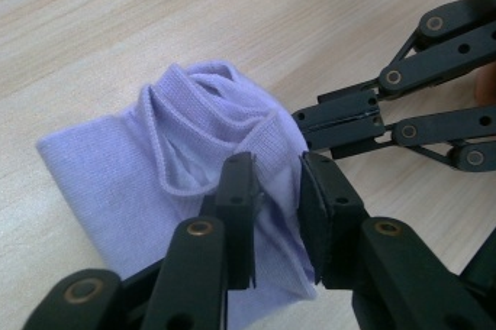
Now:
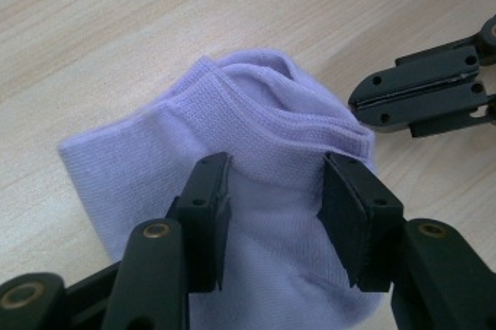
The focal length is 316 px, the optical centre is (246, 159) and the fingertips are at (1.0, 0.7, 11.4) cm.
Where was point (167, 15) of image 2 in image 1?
[136, 34]
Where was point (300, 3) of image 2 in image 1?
[254, 26]
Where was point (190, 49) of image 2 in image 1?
[157, 64]
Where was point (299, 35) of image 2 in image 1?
[253, 53]
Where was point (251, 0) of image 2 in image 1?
[211, 23]
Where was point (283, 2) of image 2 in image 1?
[239, 25]
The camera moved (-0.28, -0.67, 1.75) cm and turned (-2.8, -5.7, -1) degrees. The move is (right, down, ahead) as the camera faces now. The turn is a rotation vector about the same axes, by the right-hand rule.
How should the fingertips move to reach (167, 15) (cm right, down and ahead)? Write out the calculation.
Same point in image 1: (136, 34)
Lens distortion: small
Corrected for the turn = (136, 34) rotated by (2.8, 5.7, 1) degrees = (171, 18)
Shift in x = 171 − 167 = 4 px, too small to triangulate
Depth ≈ 12.0 cm
Right of the camera = (x − centre x) × depth / focal length = (167 − 246) × 12.0 / 316 = -3.0 cm
Down from the camera = (y − centre y) × depth / focal length = (15 − 159) × 12.0 / 316 = -5.5 cm
Offset = (right, down, depth) − fingertips = (-3.0, -5.5, 12.0) − (1.0, 0.7, 11.4) = (-4.0, -6.2, 0.6) cm
Between the fingers? no
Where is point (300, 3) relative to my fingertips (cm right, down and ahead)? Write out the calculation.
Same point in image 1: (254, 26)
Lens distortion: small, but there's too little parallax to triangulate reliably
Depth ≈ 13.3 cm
Right of the camera = (x − centre x) × depth / focal length = (300 − 246) × 13.3 / 316 = 2.3 cm
Down from the camera = (y − centre y) × depth / focal length = (3 − 159) × 13.3 / 316 = -6.6 cm
Offset = (right, down, depth) − fingertips = (2.3, -6.6, 13.3) − (1.0, 0.7, 11.4) = (1.3, -7.3, 1.9) cm
Between the fingers? no
